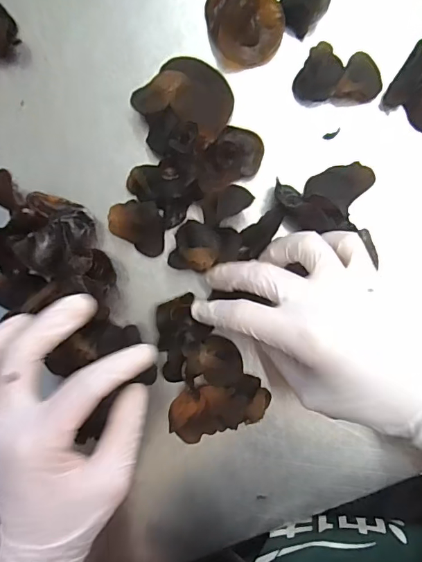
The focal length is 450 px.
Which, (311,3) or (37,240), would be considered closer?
(37,240)

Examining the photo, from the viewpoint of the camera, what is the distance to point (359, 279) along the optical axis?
9.98 inches

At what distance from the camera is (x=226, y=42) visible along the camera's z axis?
0.987ft

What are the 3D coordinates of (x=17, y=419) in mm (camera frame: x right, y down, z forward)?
(-97, 70, 223)

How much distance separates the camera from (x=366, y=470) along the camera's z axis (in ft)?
0.988

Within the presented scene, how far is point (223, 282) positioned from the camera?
0.279 m

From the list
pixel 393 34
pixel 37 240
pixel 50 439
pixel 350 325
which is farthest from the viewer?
pixel 393 34

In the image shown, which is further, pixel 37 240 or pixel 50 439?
pixel 37 240

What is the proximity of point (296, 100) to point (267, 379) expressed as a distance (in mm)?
186

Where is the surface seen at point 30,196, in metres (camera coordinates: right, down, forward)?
(-0.116, -0.052, 0.302)

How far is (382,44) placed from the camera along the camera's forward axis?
30.7 centimetres

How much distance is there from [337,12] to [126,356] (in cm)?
25.6

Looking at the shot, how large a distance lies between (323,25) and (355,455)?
11.24 inches

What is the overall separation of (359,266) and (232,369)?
4.17 inches

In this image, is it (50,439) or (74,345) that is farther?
(74,345)

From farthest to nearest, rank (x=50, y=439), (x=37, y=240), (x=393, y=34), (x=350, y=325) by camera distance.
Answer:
1. (x=393, y=34)
2. (x=37, y=240)
3. (x=350, y=325)
4. (x=50, y=439)

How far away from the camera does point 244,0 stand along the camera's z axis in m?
0.296

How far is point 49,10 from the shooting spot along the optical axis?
32.0cm

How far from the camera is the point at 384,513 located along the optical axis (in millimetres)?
326

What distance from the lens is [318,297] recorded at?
245 millimetres

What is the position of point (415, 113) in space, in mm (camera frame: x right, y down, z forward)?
(131, -105, 300)

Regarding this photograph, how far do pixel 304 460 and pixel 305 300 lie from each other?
13.1 cm

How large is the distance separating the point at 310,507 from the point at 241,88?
293mm
